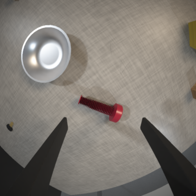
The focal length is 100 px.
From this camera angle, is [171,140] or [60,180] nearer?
[171,140]

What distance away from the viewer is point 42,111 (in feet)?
0.599

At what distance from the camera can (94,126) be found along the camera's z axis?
191mm

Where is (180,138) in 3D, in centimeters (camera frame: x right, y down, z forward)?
(23.1, 11.3, 21.1)

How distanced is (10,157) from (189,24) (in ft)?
2.504

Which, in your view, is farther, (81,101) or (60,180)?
(60,180)

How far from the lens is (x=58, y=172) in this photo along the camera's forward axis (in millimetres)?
257

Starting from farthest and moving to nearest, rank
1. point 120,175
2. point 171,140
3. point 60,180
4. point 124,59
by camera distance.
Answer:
point 60,180 → point 120,175 → point 171,140 → point 124,59

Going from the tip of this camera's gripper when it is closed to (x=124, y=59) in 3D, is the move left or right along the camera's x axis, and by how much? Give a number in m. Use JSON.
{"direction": "right", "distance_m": 0.032}

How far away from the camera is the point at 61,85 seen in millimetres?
166

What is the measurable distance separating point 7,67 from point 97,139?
0.245 meters

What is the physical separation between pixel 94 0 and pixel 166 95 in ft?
0.702

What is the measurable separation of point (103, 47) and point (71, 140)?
19.0 centimetres

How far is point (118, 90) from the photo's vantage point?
6.61 inches

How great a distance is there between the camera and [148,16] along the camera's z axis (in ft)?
0.405

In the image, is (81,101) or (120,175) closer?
(81,101)

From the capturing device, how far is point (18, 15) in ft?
0.378

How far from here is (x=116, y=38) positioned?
14.0cm

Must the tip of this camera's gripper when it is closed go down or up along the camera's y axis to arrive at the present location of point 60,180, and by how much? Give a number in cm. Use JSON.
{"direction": "down", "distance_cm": 27.3}

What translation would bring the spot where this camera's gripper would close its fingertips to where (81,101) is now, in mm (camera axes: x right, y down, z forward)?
(-34, -25, 33)

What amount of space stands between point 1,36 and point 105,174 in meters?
0.453

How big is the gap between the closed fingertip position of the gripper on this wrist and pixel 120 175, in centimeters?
26.4

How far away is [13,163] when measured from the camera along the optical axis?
0.298 meters

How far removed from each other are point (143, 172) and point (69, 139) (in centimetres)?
27.5

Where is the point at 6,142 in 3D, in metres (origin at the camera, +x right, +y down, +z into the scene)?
(-0.307, 0.150, 0.227)

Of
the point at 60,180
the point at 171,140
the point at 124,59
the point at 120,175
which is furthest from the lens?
the point at 60,180

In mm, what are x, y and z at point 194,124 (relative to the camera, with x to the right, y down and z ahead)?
(276, 77, 198)
